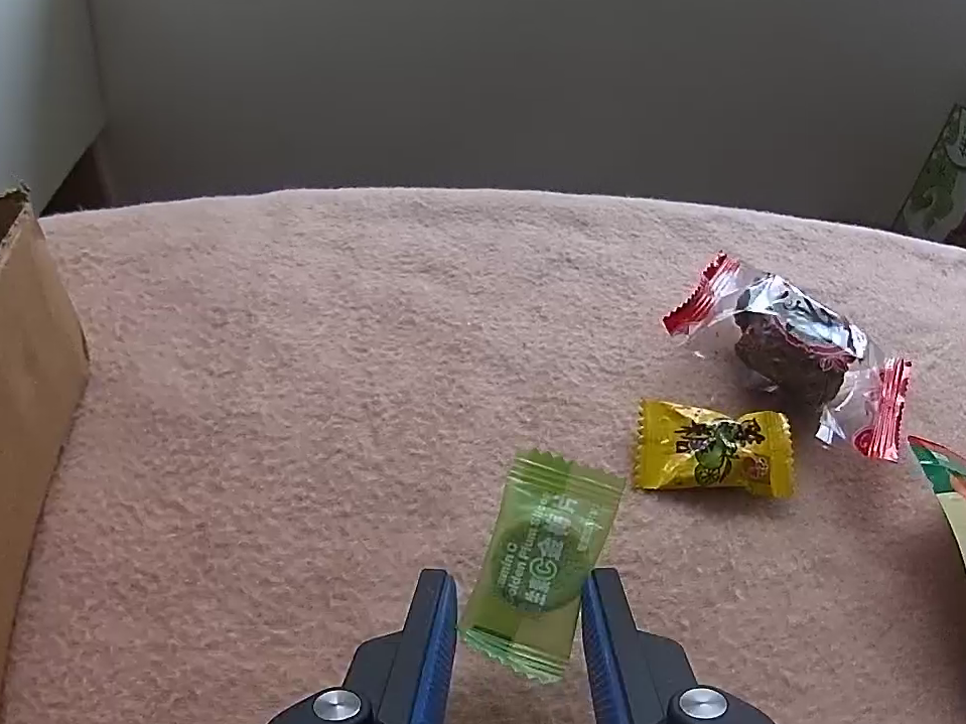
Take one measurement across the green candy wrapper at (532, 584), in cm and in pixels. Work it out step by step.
True span ≈ 4.5 cm
Opposite edges: (505, 667), (573, 461)
Span in the image = √((573 − 505)² + (667 − 461)²) = 217 px
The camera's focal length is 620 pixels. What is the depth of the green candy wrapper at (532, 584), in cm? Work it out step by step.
Depth = focal length × true span ÷ span in the image = 620 × 4.5 ÷ 217 = 12.9 cm
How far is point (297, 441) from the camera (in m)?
0.162
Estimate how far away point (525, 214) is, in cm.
24.0
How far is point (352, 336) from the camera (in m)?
0.188
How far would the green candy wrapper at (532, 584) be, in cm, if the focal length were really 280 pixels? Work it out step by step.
Depth = focal length × true span ÷ span in the image = 280 × 4.5 ÷ 217 = 5.8 cm
